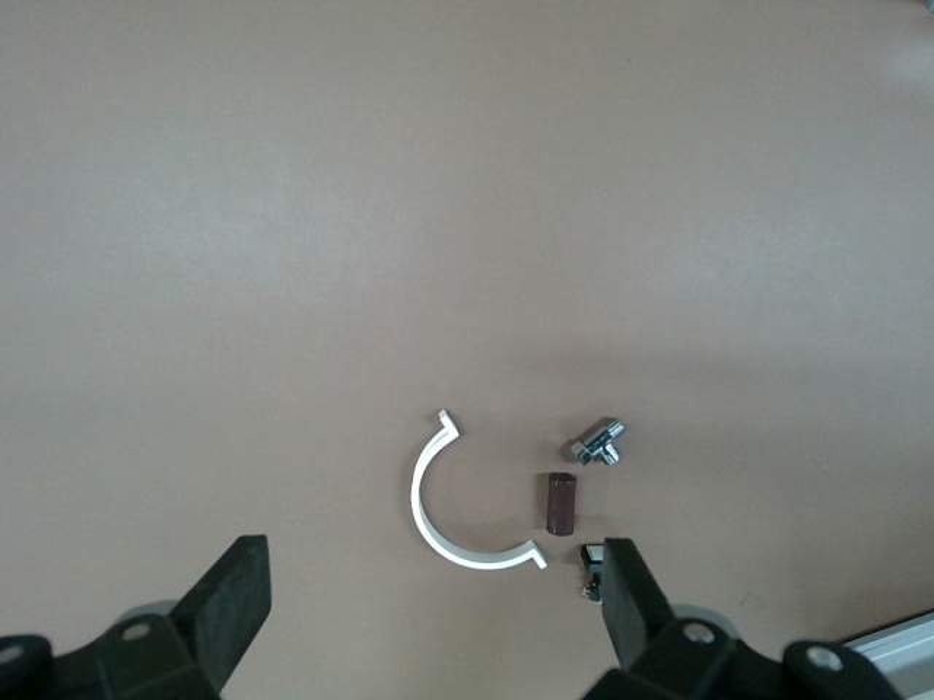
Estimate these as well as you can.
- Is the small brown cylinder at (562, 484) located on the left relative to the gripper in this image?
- no
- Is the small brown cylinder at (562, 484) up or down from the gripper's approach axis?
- down
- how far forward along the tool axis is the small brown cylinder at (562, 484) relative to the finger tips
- 41.6 cm
